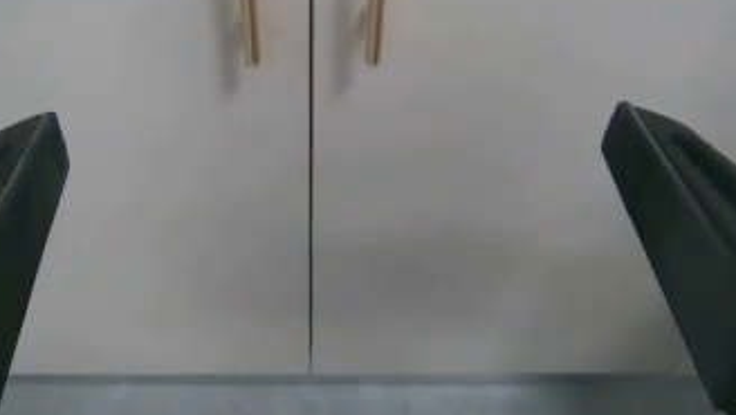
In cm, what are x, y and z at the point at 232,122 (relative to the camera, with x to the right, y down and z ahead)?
(-9.9, -6.1, 51.5)

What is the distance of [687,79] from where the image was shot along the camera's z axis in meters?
0.533

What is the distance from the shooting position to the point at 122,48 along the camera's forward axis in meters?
0.458

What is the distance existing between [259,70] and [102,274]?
10.36 inches

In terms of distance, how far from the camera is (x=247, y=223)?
0.596m

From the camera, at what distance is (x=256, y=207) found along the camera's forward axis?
58.3cm

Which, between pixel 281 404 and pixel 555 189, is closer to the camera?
pixel 555 189

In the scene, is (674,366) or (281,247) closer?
(281,247)

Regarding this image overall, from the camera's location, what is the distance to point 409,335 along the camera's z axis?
0.743 m

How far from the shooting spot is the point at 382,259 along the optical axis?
0.648 meters

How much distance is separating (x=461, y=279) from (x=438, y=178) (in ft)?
0.445

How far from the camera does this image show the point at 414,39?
480 mm

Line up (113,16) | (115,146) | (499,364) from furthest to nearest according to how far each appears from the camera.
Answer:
(499,364), (115,146), (113,16)

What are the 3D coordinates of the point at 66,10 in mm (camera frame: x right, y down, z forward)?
(-190, -124, 432)

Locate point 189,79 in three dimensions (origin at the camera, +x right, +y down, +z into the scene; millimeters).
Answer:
(-123, -87, 483)

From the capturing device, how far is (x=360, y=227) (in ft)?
2.016

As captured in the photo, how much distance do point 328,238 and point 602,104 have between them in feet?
0.786

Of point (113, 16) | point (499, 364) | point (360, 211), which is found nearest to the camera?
point (113, 16)

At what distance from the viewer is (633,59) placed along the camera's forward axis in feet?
1.691

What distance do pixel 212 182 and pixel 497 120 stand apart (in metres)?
0.220

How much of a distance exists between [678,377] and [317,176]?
600 mm

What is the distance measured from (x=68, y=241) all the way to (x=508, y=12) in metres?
0.391
